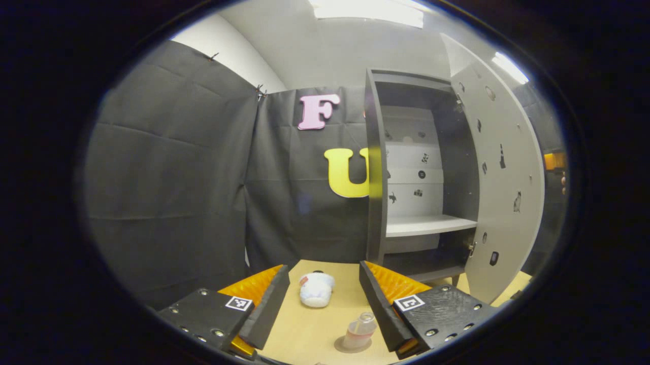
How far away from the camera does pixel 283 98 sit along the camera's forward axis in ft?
3.780

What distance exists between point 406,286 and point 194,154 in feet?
3.203

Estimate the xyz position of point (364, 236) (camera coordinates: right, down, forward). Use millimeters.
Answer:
(237, 343, 881)

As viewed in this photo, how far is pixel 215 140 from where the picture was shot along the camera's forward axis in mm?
787

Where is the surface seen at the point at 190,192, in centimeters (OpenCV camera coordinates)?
(-67.7, 4.1, 61.9)

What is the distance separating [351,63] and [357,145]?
2151 millimetres

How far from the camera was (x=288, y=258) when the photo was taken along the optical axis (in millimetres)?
960

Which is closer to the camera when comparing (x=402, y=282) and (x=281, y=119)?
(x=402, y=282)

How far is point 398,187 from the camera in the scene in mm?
717

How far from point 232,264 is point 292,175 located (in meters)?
0.772

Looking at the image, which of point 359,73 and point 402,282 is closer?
point 402,282

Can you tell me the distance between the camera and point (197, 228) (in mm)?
631

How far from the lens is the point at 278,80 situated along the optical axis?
7.628 feet

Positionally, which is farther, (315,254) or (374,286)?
(315,254)

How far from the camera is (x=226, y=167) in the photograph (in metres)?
0.887

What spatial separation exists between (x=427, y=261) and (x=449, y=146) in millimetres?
615

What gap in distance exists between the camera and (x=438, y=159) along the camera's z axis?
27.13 inches

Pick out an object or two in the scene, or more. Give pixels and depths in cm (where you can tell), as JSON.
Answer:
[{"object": "small clear bottle", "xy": [358, 330]}, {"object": "cabinet", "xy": [377, 168]}, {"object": "white plush toy", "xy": [316, 288], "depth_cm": 48.2}, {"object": "table", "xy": [304, 334]}, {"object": "grey door", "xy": [508, 192]}]
